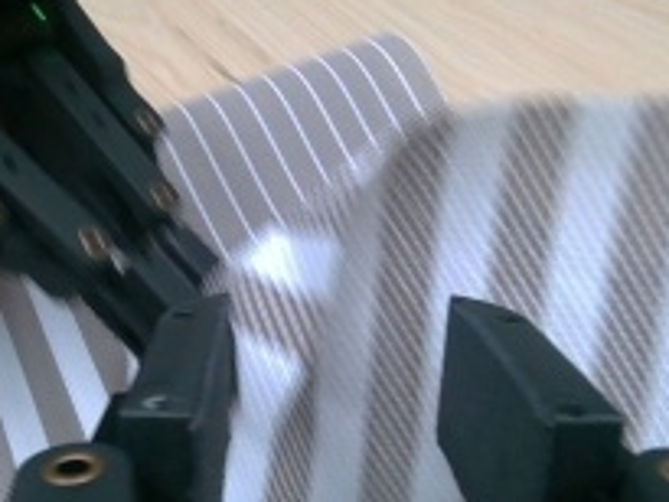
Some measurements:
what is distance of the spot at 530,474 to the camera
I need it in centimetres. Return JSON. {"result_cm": 7.7}
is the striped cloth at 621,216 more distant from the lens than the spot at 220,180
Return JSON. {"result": false}
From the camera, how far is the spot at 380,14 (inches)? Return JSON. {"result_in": 16.0}
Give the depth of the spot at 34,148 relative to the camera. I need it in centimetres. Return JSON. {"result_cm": 17.8}
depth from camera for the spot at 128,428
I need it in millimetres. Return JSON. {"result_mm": 71}
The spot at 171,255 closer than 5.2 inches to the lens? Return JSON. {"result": false}
